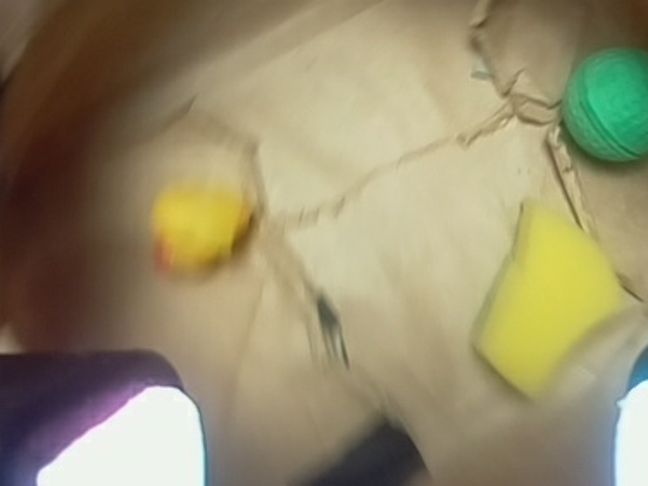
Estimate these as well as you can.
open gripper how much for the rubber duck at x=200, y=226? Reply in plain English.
The span of the rubber duck at x=200, y=226 from edge to edge is 3.7 centimetres.
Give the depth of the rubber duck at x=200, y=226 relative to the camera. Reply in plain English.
The rubber duck at x=200, y=226 sits 20.5 centimetres from the camera.
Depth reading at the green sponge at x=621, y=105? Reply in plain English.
In this image, the depth of the green sponge at x=621, y=105 is roughly 19.5 centimetres.
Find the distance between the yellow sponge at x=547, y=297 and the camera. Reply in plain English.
From the viewpoint of this photo, the yellow sponge at x=547, y=297 is 19.5 centimetres away.
